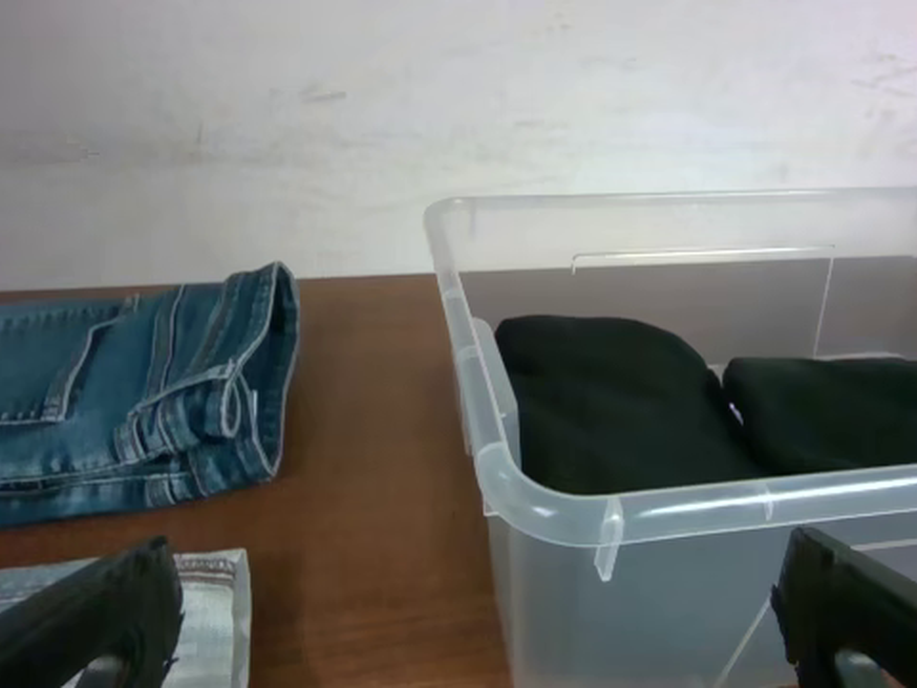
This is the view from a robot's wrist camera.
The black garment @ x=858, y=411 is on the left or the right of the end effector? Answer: Right
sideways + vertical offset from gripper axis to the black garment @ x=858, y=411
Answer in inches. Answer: Right by 8.4 in, down by 4.6 in
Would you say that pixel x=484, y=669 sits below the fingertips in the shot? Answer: Yes
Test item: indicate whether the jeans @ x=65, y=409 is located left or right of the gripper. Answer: Left
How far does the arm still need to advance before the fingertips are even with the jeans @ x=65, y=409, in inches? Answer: 8.7 in
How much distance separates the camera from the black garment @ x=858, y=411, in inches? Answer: 13.9 in
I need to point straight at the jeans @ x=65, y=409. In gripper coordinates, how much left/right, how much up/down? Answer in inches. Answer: Left by 9.2 in, down by 4.4 in
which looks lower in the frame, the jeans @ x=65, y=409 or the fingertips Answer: The fingertips
